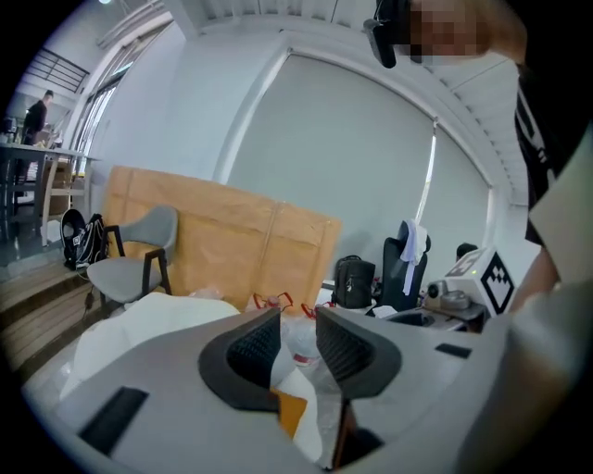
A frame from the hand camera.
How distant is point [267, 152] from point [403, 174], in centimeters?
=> 122.3
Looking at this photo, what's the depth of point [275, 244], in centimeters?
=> 82.0
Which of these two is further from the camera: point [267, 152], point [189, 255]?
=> point [267, 152]
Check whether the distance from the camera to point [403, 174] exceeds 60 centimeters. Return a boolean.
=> True
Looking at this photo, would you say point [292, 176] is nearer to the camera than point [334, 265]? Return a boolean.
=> True
